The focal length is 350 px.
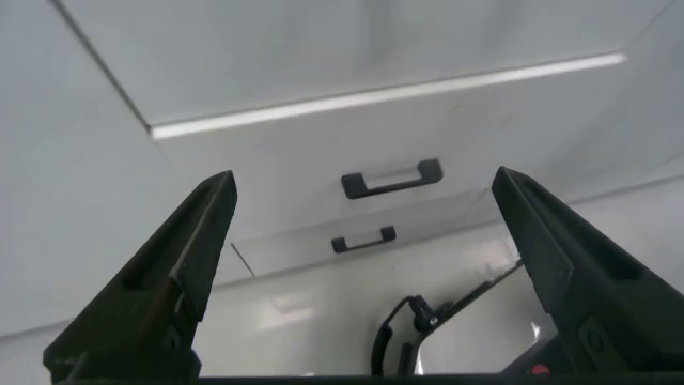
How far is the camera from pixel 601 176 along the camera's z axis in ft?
2.036

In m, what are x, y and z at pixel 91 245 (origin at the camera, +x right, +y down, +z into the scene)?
(-0.261, 0.052, 0.365)

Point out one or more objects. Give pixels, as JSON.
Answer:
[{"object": "bottom drawer handle", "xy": [363, 239]}]

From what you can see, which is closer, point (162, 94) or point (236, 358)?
point (162, 94)

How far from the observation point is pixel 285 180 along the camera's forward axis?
34.3 centimetres

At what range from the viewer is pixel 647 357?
65 millimetres

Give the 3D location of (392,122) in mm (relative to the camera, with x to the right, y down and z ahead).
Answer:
(47, -65, 309)

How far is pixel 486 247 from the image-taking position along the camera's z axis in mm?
764

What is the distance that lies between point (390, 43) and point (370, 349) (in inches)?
23.69

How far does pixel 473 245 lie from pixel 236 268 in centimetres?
50.4

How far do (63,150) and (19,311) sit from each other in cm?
40.8

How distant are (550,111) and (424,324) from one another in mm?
328

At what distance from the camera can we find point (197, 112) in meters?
0.246

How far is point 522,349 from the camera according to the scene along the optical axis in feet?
1.595

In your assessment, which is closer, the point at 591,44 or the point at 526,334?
the point at 591,44

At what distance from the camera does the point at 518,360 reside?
1.570ft

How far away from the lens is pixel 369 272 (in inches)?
29.96

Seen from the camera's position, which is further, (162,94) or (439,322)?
(439,322)
